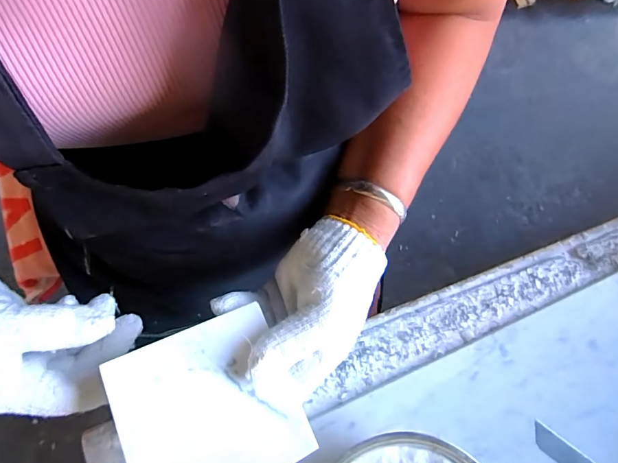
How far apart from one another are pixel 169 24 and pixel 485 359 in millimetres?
328

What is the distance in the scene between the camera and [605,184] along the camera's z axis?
1.225 m

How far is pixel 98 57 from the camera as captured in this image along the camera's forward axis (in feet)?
0.533

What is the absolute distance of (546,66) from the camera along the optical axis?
4.230ft

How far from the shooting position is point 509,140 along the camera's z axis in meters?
1.284

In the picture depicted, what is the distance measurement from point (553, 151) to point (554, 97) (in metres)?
0.188

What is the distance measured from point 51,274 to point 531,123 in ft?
4.592

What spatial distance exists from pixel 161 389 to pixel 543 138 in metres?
1.411

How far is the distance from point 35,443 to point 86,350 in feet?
3.541

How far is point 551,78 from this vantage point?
128.6cm

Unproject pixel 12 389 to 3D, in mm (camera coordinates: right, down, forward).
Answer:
(-176, 94, 233)

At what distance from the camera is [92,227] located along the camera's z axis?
8.89 inches

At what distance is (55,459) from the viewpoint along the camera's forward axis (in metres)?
1.050

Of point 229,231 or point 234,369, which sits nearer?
point 234,369

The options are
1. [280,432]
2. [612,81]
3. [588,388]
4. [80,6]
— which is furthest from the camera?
[612,81]

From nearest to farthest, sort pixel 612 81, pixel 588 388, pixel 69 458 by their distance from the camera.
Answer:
1. pixel 588 388
2. pixel 69 458
3. pixel 612 81

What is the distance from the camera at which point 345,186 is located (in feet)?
0.970

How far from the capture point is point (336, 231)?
10.86 inches

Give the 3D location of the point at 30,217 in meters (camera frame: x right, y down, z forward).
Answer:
(-0.368, -0.019, 0.515)

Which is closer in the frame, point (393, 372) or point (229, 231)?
point (229, 231)

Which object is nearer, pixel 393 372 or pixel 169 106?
pixel 169 106

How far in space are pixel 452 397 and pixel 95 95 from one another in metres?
0.326

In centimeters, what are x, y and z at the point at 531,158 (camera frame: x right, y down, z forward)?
(73.7, -24.2, 127.2)
